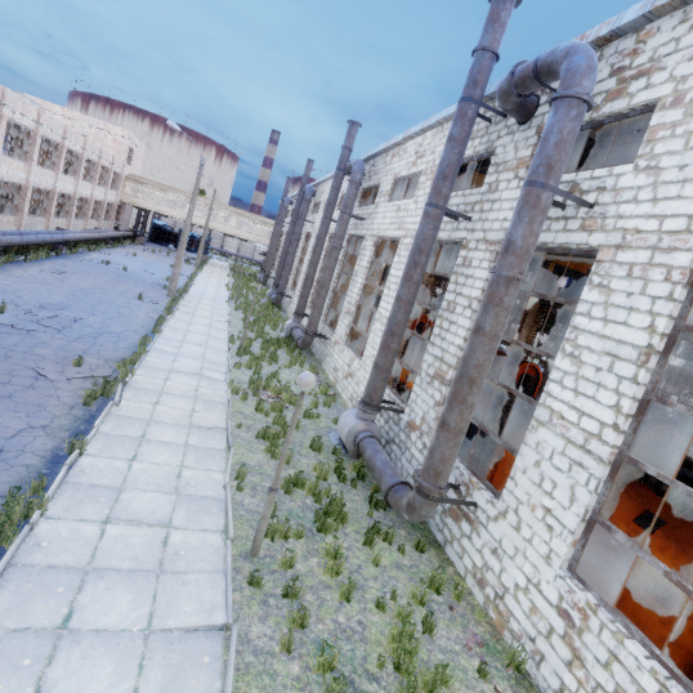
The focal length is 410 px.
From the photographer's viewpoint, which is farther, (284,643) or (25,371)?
(25,371)

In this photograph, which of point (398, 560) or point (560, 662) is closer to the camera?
point (560, 662)

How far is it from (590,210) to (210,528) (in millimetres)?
9168

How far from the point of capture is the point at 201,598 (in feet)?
20.5

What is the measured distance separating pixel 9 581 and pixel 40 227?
33.4 meters

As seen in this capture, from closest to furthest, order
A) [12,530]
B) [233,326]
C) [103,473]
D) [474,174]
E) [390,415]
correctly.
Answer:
[12,530] < [103,473] < [390,415] < [474,174] < [233,326]

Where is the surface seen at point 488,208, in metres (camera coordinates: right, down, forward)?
(3.70, -3.62, 10.59)

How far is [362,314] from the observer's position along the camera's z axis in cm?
1971

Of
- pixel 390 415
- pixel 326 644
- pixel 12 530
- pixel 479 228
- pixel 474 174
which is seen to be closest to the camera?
pixel 326 644

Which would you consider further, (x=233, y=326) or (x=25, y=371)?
(x=233, y=326)

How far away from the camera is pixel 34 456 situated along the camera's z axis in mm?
8130

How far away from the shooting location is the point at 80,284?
74.0 ft

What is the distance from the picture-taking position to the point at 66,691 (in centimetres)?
469

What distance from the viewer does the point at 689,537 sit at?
7.85 m

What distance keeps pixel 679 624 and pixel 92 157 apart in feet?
154

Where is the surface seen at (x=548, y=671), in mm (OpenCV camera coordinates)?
(3074, 4945, 6525)

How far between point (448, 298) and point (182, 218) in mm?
49368

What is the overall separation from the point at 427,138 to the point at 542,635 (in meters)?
15.1

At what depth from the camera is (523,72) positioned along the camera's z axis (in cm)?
829

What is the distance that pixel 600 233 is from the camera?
7.25 meters

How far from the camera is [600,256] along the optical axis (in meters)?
7.15

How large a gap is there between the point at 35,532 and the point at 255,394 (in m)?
8.28

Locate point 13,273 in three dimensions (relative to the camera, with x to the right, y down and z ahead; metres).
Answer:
(-16.69, -3.68, 20.41)
